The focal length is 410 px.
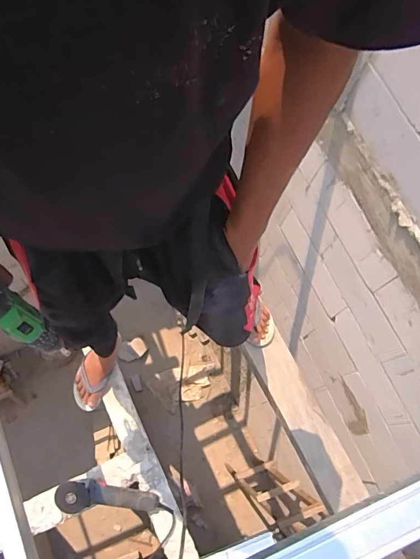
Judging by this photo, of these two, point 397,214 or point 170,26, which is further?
point 397,214

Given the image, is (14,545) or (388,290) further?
(388,290)

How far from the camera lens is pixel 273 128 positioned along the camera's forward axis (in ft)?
1.46

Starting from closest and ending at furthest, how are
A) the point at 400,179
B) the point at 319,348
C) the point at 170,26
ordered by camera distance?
the point at 170,26 → the point at 400,179 → the point at 319,348

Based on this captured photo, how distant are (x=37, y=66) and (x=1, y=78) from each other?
1.7 centimetres

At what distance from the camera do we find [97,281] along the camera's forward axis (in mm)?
581

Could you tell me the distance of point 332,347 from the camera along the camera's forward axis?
2.45 metres

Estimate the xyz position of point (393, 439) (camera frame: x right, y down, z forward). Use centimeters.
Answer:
(94.3, 85.0, 217.5)

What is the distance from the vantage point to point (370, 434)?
2.37 meters

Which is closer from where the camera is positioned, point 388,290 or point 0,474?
point 0,474

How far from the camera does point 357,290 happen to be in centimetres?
208.4

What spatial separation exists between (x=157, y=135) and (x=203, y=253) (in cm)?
29.5

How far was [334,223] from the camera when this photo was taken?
6.863 feet

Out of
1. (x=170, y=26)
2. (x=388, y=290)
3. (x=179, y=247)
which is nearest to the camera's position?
(x=170, y=26)

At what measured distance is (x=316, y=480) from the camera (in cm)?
118.7

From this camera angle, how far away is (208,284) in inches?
23.11

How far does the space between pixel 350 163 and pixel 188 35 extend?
5.888ft

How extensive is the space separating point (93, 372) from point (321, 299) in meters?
1.54

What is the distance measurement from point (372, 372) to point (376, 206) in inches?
34.41

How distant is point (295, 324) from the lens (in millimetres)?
2736

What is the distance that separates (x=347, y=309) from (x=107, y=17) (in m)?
2.17

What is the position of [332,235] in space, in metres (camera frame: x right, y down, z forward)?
(0.583, -0.192, 2.140)

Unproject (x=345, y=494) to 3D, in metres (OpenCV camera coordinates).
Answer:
(0.392, 0.634, 1.179)
